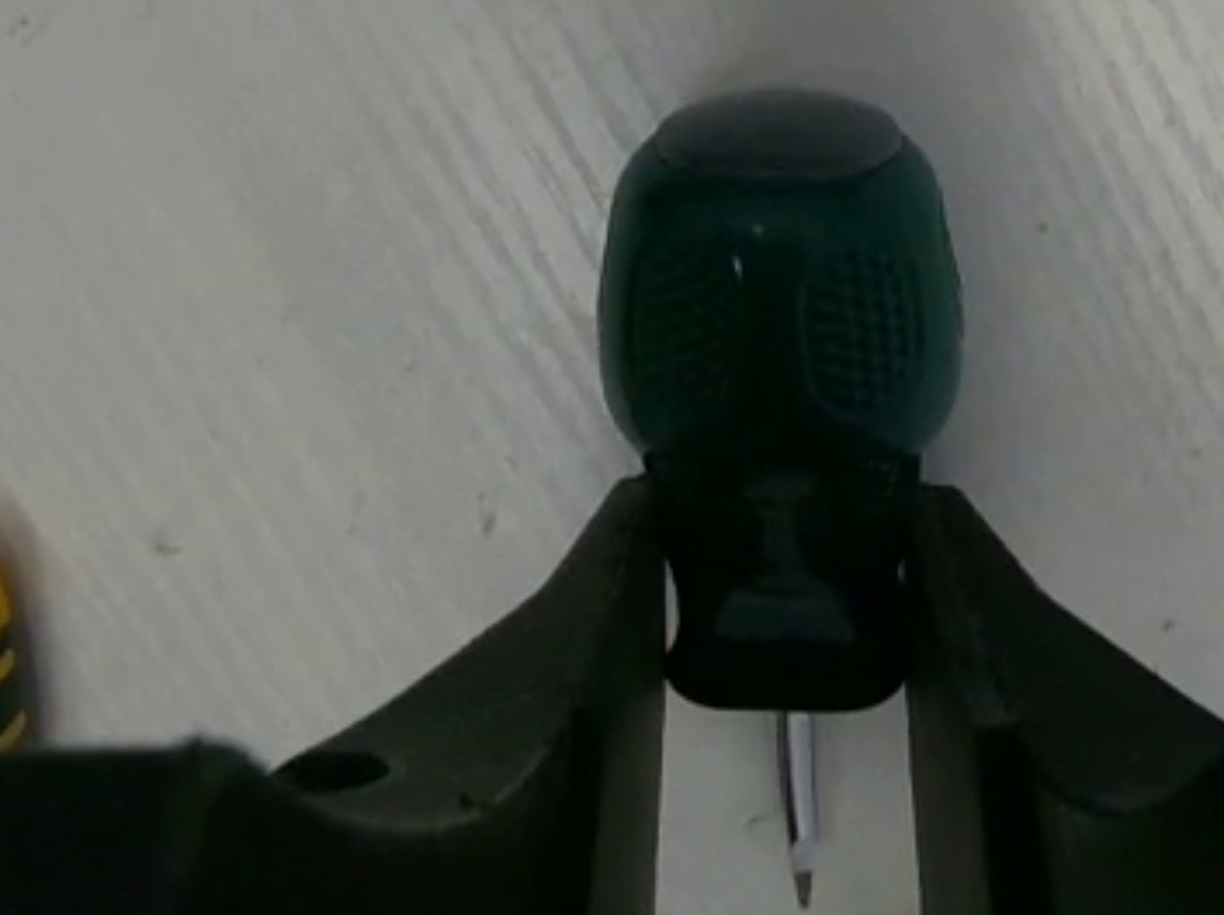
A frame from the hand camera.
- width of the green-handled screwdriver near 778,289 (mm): 31
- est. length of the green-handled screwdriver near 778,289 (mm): 59
